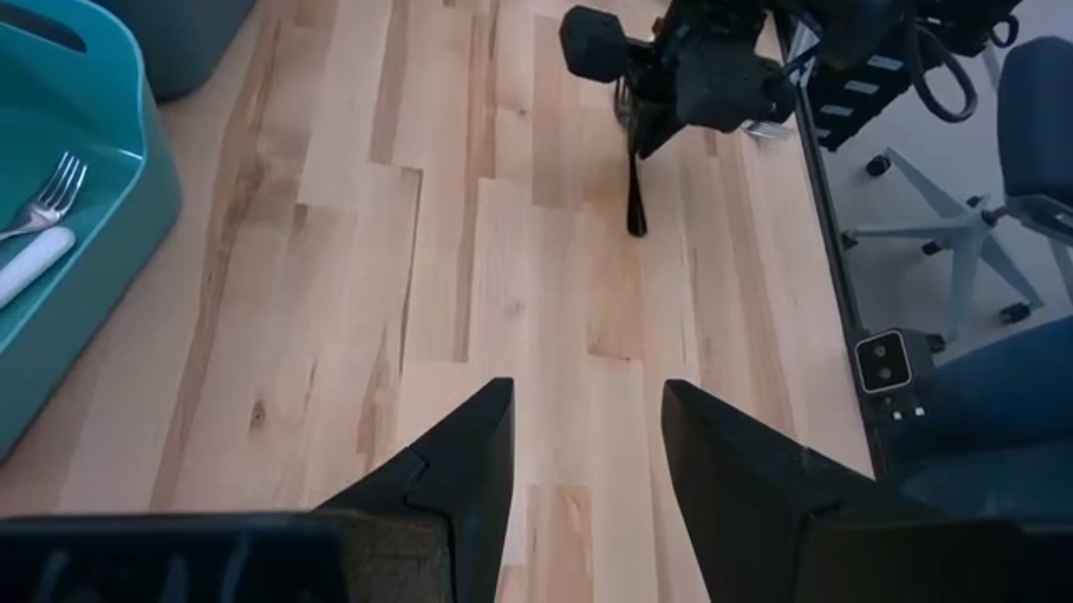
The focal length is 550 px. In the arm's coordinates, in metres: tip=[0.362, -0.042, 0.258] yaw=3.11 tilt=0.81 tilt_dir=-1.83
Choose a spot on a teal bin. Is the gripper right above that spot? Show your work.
Teal bin: pixel (76, 99)
Spot straight below the gripper: (464, 508)
Error right in the picture: about -0.271 m
Error up in the picture: about 0.241 m
Picture right, in the arm's axes = (cos(yaw), sin(yaw)) = (cos(3.11), sin(3.11)) = (-1.000, 0.032)
Picture up, in the arm's axes = (-sin(yaw), cos(yaw)) = (-0.032, -1.000)
Move = error right * picture right + error up * picture up = -0.271 * (-1.000, 0.032) + 0.241 * (-0.032, -1.000) = (0.263, -0.250) m
Goal = tip + move = (0.362, -0.042) + (0.263, -0.250) = (0.625, -0.292) m
Length of the move = sqrt(0.263^2 + (-0.250)^2) = 0.363 m
Lined up (within 0.02 m)? 0.363 >= 0.02, so no
